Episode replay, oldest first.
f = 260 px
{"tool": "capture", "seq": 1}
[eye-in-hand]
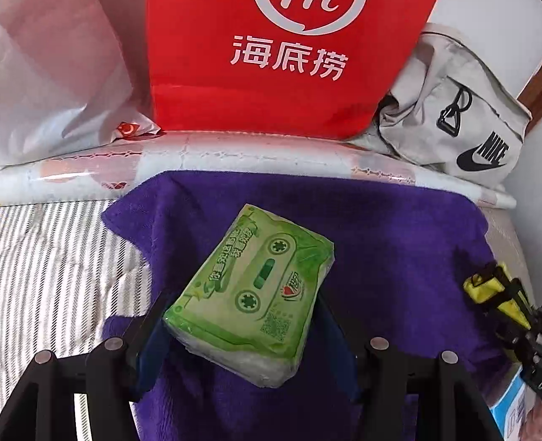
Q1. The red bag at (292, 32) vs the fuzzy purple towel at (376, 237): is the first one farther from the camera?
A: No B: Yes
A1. A: No

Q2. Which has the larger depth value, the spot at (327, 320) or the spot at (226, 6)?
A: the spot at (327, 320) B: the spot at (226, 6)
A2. B: the spot at (226, 6)

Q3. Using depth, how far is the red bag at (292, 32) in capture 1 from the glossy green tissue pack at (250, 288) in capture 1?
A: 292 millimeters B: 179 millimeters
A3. B: 179 millimeters

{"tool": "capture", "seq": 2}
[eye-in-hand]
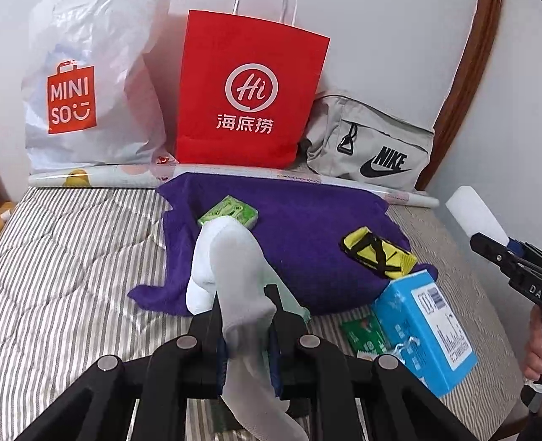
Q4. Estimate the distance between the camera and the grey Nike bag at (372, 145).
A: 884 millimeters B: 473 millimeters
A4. B: 473 millimeters

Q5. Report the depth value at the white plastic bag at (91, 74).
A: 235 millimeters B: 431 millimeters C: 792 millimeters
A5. A: 235 millimeters

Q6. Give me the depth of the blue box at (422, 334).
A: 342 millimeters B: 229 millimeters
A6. B: 229 millimeters

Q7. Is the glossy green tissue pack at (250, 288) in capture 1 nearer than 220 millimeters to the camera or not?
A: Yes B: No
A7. A: Yes

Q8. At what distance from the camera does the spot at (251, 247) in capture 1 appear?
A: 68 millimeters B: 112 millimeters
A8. B: 112 millimeters

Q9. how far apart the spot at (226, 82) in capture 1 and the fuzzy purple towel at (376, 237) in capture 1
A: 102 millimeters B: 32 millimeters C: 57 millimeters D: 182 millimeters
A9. D: 182 millimeters

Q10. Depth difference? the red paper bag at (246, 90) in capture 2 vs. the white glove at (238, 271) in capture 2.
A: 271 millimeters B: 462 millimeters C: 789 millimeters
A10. A: 271 millimeters

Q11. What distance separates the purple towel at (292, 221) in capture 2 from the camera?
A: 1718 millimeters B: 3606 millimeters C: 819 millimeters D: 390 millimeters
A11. D: 390 millimeters

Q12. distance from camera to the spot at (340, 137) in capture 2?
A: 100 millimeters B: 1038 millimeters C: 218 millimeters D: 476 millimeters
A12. D: 476 millimeters

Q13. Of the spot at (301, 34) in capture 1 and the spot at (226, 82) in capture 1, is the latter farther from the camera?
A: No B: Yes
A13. B: Yes

